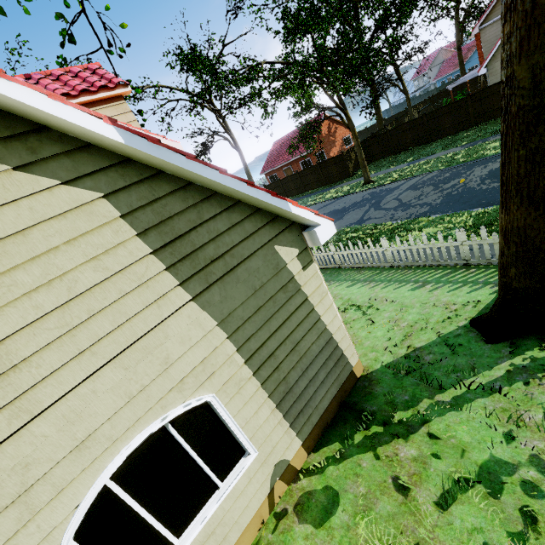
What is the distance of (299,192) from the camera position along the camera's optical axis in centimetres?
3169

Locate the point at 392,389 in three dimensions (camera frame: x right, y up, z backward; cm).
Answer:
(229, -222, -517)

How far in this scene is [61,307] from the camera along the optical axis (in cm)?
270

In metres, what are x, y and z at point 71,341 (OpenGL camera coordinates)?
(-2.02, -0.69, -2.74)

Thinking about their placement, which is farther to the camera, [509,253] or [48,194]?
[509,253]

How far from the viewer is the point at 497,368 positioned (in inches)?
183

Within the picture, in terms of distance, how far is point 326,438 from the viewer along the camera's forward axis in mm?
4949

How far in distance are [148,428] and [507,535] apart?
4.20 m

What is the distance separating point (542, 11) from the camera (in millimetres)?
3189

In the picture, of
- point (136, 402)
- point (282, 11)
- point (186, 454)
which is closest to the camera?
point (136, 402)

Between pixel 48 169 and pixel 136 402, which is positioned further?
pixel 136 402

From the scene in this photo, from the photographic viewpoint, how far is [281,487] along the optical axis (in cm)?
443

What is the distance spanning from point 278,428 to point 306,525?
1298 mm

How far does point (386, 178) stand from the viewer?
20.2 meters

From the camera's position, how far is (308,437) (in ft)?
15.8

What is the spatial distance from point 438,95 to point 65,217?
47.7 meters

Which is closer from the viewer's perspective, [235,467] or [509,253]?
[235,467]

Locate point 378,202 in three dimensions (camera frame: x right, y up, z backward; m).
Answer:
(6.37, 4.22, -16.38)

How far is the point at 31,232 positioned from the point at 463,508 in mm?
5744

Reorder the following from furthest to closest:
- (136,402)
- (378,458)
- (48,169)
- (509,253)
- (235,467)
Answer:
(509,253), (378,458), (235,467), (136,402), (48,169)

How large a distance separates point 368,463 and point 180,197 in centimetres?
483

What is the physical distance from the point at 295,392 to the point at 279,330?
3.69ft

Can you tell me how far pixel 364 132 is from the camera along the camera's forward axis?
4559 cm
